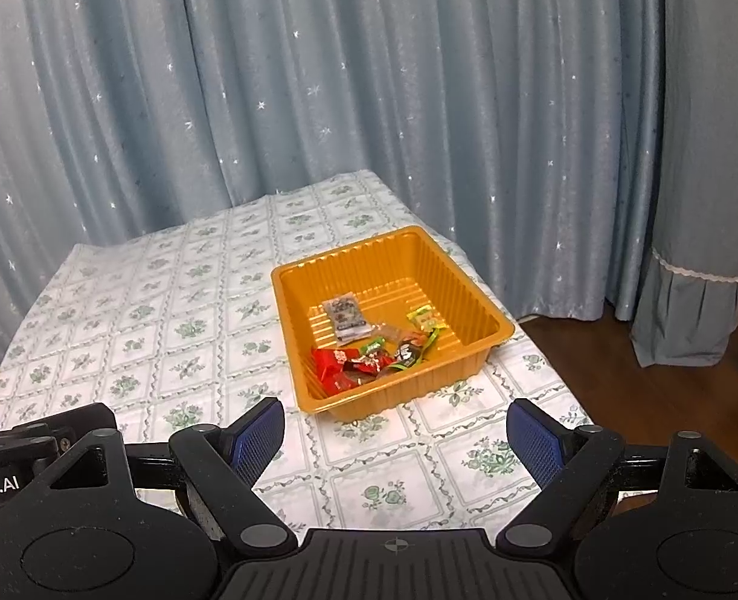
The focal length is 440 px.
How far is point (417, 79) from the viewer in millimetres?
1027

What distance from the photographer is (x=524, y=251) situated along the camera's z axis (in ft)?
4.668

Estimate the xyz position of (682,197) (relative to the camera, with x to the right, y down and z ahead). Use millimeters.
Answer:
(865, -285, 1016)

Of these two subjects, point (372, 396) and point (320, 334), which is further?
point (320, 334)

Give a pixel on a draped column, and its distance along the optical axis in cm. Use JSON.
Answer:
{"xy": [717, 121], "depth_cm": 82.8}

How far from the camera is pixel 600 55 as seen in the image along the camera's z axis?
1019 mm

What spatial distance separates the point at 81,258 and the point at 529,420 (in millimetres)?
1102

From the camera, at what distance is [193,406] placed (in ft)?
1.665

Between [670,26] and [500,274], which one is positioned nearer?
[670,26]

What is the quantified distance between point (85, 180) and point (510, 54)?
111.4cm

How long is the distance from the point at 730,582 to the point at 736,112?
4.149ft

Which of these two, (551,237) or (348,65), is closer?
(348,65)

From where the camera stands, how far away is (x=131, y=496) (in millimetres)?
62

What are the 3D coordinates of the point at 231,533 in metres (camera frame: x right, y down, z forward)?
(-0.021, 0.034, 0.058)

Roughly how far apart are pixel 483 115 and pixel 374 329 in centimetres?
73.1

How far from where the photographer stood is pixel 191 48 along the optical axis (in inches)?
32.32

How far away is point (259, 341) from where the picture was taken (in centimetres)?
58.6

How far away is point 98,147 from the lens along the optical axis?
88.5 centimetres
